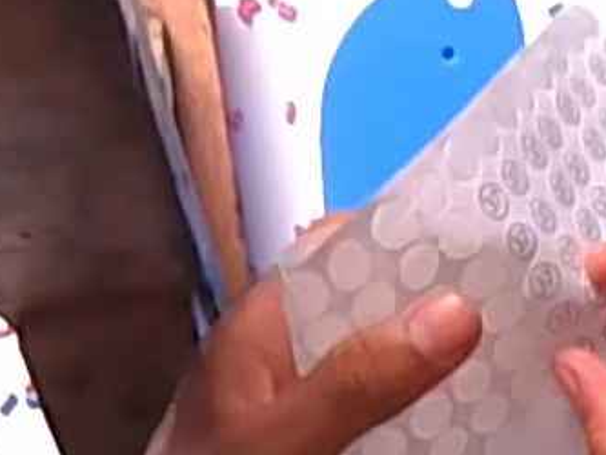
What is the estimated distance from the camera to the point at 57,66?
248mm

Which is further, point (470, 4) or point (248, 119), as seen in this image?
point (248, 119)

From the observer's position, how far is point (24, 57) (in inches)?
9.56

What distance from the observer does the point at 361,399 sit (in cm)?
25.7

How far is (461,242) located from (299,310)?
1.76 inches

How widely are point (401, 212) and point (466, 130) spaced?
0.116ft

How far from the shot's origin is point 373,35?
56.2cm

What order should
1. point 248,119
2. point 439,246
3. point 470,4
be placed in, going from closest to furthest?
point 439,246
point 470,4
point 248,119

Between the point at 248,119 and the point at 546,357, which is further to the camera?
the point at 248,119

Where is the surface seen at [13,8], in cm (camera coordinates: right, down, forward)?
(-5.3, -4.0, 22.7)

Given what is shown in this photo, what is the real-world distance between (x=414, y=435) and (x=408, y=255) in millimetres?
47

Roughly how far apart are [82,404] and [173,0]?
0.289 meters

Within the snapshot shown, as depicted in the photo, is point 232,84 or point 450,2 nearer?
point 450,2

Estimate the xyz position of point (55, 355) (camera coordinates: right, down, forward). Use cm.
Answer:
(-8.4, 4.4, 41.0)

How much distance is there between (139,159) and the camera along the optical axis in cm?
29.9

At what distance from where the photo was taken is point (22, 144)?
27.9cm

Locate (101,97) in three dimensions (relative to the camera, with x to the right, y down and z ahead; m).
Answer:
(-0.044, -0.028, 0.265)

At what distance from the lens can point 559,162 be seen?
31.9 cm

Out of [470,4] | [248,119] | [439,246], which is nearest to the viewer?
[439,246]

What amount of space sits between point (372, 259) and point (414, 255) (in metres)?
0.011

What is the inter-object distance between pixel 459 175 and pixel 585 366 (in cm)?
5.7

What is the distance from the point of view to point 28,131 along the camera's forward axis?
0.898ft

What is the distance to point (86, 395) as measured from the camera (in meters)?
0.419
